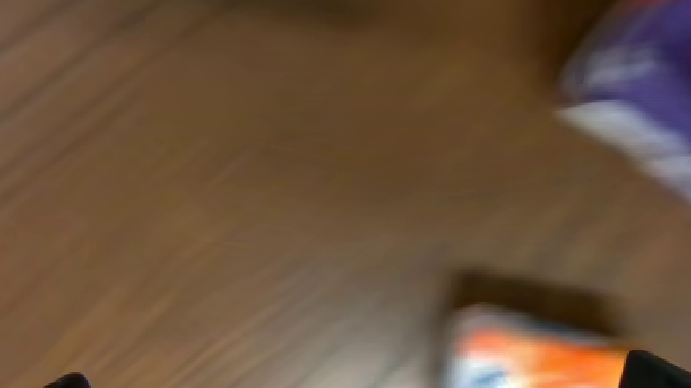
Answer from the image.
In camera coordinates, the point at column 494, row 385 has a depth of 19 cm.
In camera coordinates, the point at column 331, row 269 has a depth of 21 cm.
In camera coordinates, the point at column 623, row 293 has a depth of 21 cm.
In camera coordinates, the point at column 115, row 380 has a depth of 23 cm.
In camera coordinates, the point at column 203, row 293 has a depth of 22 cm.
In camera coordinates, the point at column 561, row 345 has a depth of 19 cm.
